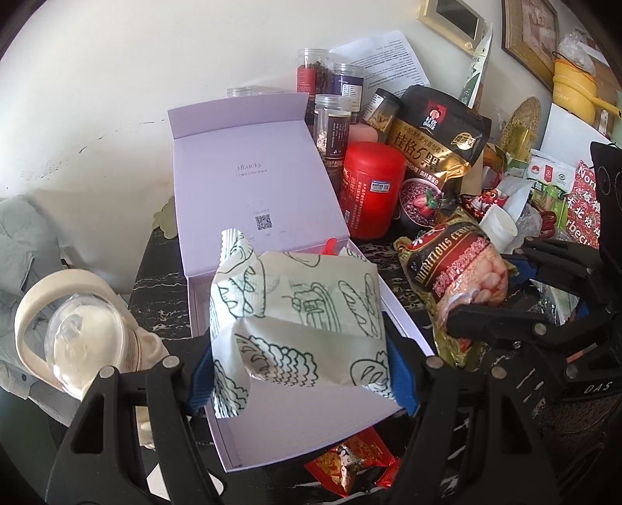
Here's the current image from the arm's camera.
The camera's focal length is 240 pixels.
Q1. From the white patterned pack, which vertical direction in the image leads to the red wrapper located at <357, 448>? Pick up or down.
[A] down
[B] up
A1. A

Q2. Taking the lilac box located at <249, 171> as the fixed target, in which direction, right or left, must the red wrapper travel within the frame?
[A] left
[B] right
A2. A

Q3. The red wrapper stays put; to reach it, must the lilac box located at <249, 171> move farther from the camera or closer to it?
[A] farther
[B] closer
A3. B

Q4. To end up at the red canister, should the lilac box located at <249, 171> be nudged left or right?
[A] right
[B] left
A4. A

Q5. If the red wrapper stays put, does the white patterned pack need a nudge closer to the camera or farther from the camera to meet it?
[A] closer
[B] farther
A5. B

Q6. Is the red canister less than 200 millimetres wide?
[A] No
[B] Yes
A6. B

